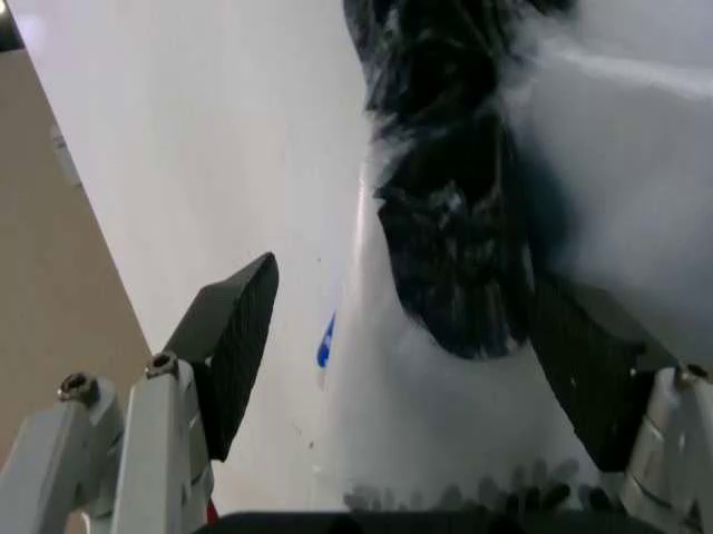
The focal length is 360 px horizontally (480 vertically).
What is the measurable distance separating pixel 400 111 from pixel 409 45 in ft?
0.048

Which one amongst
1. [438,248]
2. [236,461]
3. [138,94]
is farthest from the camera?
[236,461]

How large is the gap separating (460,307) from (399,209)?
31 millimetres

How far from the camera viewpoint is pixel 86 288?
169.1 cm

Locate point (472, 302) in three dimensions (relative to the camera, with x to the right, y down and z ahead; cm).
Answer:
(3.8, 0.8, 11.5)

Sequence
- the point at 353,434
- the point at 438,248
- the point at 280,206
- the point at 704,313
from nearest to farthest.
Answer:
the point at 704,313 < the point at 438,248 < the point at 353,434 < the point at 280,206

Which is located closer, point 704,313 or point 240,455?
point 704,313

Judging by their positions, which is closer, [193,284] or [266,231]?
[266,231]

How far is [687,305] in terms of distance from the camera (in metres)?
0.085

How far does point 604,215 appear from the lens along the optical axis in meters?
0.094

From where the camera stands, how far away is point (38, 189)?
1.633 metres

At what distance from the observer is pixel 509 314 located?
112mm

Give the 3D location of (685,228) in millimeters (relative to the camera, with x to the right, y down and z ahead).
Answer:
(77, -7, 82)

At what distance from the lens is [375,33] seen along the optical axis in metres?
0.112

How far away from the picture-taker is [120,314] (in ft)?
5.910

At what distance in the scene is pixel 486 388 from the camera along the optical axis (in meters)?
0.120

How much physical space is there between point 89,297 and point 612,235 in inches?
81.71

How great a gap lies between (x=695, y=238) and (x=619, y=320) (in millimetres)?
20

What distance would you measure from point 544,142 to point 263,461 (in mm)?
390

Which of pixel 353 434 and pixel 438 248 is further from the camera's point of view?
pixel 353 434

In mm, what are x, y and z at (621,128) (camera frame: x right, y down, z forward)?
(65, -26, 87)

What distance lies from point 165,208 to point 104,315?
1.703 meters

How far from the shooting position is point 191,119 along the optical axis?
29.7 centimetres
